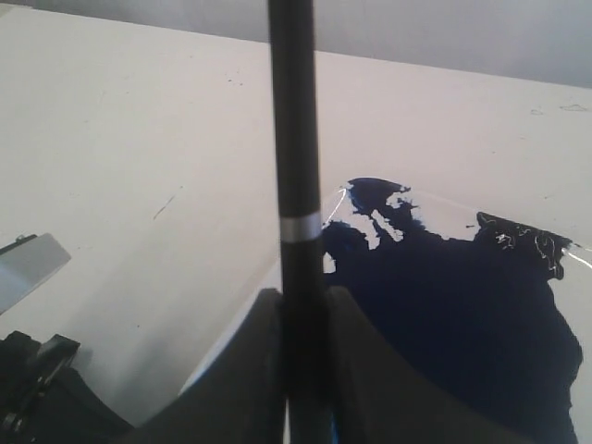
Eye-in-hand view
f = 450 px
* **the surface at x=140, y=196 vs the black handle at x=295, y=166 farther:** surface at x=140, y=196
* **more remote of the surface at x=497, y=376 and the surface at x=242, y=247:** surface at x=242, y=247
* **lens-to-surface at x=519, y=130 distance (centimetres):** 38
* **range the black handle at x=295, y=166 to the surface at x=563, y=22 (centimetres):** 43
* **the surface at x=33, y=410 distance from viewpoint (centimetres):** 24
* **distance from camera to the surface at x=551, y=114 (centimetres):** 38
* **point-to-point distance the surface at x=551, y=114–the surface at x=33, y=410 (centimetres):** 42
